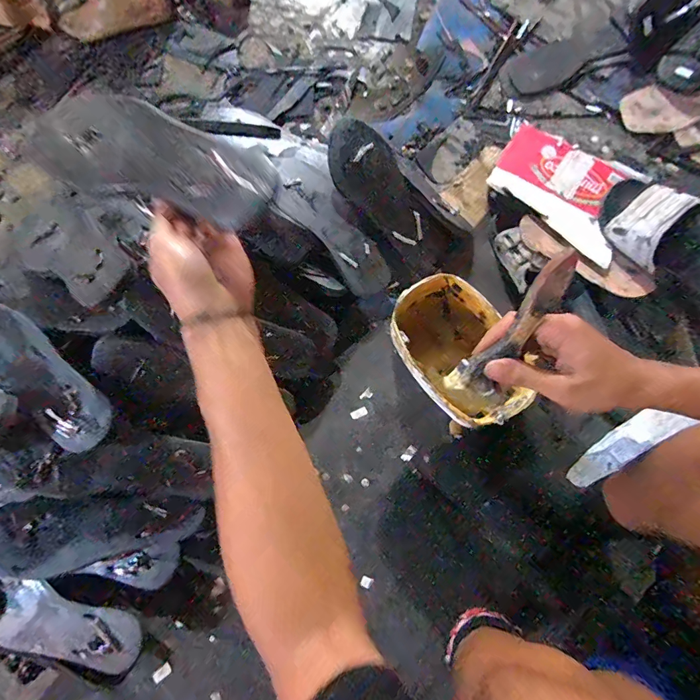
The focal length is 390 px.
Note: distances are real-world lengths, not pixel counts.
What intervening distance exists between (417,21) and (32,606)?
107.2cm

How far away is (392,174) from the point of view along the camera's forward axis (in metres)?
0.564

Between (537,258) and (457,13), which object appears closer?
(537,258)

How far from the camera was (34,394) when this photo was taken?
41.6cm

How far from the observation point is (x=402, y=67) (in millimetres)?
708

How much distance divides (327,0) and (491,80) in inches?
14.04

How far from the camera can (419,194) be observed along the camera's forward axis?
22.66 inches

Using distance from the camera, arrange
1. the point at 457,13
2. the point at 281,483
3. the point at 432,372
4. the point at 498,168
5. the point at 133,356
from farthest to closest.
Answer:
the point at 457,13 → the point at 498,168 → the point at 432,372 → the point at 133,356 → the point at 281,483

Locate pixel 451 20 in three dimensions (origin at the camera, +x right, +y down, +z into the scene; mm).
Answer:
(186, -605, 714)

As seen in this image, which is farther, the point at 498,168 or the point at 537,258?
the point at 498,168

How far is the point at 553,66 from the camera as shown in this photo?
696 millimetres

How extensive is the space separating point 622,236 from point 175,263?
61.7 centimetres

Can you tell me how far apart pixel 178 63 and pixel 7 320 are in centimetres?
60.1

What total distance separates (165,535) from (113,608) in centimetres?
10.0

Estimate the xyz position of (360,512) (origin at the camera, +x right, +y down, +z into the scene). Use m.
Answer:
(0.014, 0.223, 0.534)

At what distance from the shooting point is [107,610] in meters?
0.457

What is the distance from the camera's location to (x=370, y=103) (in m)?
0.704

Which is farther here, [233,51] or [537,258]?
[233,51]

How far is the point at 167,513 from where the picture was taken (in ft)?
1.543

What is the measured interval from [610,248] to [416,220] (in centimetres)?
30.9

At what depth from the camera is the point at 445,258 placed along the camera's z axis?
1.943 feet

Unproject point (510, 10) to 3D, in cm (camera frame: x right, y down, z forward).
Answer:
(29.8, -63.0, 72.0)

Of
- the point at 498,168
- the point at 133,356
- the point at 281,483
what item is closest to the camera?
the point at 281,483
